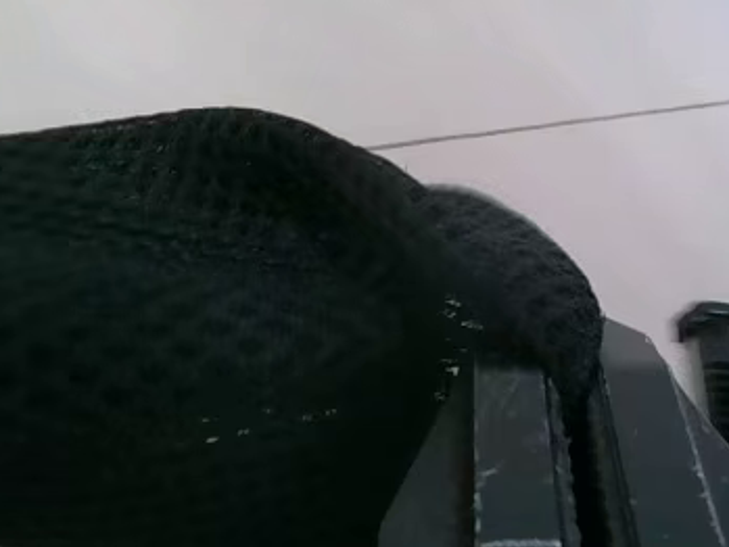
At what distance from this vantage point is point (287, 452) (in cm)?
9.3

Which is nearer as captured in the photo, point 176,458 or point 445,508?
point 445,508

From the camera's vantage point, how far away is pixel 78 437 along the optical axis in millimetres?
90

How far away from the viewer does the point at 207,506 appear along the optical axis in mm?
94

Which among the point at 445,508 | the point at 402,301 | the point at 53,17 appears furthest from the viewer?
the point at 53,17

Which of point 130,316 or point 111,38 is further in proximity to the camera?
point 111,38

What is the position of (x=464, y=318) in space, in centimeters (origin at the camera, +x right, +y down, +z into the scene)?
(1.0, 0.5, 8.4)

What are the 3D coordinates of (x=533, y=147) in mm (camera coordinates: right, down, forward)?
(60, -45, 288)

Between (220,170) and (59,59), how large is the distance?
0.124 meters

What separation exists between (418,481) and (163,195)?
0.054 meters

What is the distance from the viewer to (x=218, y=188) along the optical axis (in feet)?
0.343

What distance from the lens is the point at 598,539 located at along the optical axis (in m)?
0.065

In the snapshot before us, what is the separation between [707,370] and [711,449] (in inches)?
4.46

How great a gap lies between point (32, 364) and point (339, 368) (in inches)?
1.23

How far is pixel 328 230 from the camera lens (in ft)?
0.321

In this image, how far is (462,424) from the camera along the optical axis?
72 millimetres

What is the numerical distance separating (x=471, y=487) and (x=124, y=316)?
0.045m

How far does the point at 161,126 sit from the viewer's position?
112mm

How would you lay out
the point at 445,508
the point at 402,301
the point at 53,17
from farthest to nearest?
the point at 53,17 → the point at 402,301 → the point at 445,508

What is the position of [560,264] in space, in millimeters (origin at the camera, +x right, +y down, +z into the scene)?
(21, -1, 86)

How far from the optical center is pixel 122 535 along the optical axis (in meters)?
0.097

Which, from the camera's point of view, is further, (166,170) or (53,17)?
(53,17)

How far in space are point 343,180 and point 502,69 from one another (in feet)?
0.761
